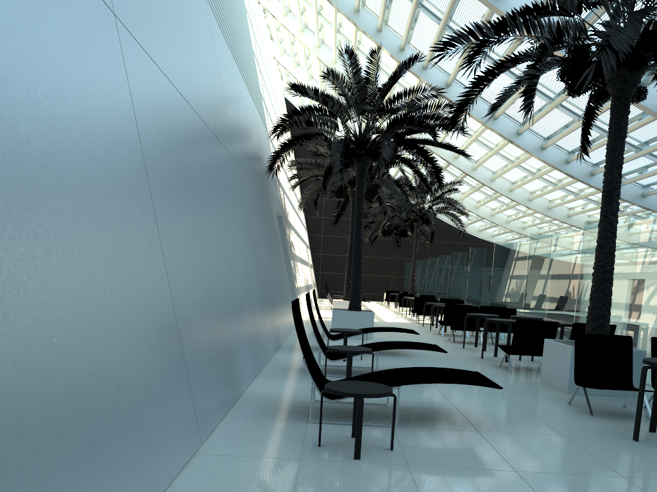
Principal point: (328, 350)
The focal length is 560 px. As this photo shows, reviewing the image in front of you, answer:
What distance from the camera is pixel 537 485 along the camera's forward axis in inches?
156

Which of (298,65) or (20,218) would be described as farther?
(298,65)

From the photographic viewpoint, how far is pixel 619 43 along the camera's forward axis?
5985 millimetres

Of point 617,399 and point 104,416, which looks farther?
point 617,399

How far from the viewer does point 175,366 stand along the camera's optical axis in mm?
4135

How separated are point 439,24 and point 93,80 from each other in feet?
49.0

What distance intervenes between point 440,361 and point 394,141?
198 inches

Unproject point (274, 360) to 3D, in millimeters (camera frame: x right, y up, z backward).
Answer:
(-889, -171, -9174)

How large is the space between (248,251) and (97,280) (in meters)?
5.93

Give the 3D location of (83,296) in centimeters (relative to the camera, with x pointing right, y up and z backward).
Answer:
(-124, 27, -282)

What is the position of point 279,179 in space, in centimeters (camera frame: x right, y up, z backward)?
(-164, 570, -1869)

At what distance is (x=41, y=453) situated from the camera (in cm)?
222

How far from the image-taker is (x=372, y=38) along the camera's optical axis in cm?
1848

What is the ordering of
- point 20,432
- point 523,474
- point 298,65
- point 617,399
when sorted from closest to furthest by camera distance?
point 20,432
point 523,474
point 617,399
point 298,65

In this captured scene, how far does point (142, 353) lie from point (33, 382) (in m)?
1.25

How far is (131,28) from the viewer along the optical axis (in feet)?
14.6

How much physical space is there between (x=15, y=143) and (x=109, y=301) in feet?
3.14

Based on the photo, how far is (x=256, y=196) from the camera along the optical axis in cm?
1116

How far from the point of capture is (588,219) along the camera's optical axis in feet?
82.1

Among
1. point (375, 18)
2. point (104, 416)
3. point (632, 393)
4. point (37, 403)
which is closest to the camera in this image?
point (37, 403)

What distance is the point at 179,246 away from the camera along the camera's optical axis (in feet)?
15.8

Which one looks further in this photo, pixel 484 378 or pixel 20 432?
pixel 484 378

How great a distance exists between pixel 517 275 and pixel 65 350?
46.7 ft
